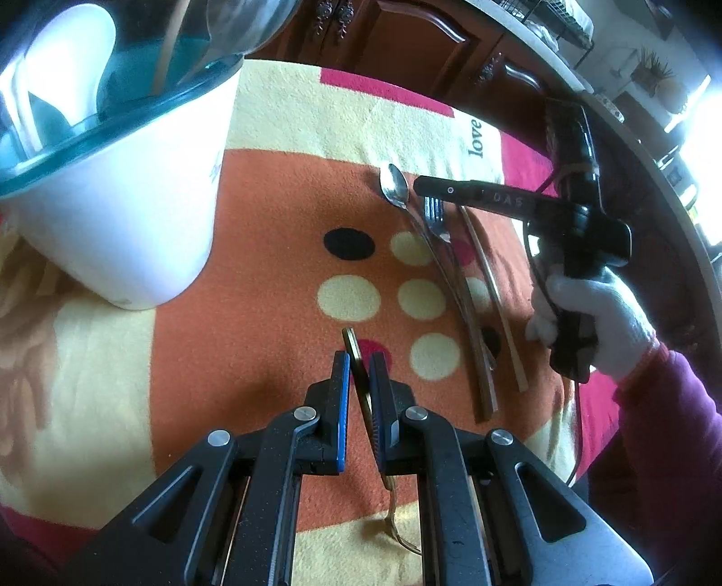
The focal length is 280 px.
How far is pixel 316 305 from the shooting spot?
0.16 metres

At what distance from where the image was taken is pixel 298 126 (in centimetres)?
20.8

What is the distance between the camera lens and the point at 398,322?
6.97 inches

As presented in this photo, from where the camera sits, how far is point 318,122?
214 mm

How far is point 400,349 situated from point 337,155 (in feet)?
0.56

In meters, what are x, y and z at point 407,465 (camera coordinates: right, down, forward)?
(0.014, 0.049, 0.068)

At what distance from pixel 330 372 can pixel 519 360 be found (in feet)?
0.52

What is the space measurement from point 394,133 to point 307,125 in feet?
0.29

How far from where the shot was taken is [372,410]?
0.09 metres

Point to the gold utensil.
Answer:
[361, 383]

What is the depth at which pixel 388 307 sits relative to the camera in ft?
0.59

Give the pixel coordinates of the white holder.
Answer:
(118, 217)

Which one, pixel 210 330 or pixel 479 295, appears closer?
pixel 210 330

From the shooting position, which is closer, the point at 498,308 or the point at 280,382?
the point at 280,382

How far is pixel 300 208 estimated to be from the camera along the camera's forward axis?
0.620 ft

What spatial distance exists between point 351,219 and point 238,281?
94 millimetres

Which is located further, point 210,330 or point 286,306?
point 286,306

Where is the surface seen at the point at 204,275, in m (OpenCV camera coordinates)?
(-0.090, -0.012, 0.146)

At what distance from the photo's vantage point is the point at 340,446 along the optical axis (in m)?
0.07

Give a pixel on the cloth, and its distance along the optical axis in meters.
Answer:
(271, 271), 0.162 meters
